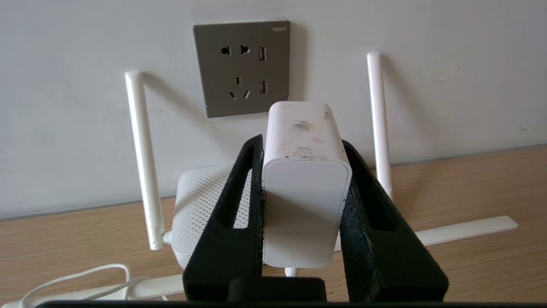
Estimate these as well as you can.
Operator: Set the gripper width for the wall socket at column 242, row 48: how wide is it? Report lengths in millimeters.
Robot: 86
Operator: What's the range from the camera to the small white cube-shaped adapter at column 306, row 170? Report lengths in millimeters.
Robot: 91
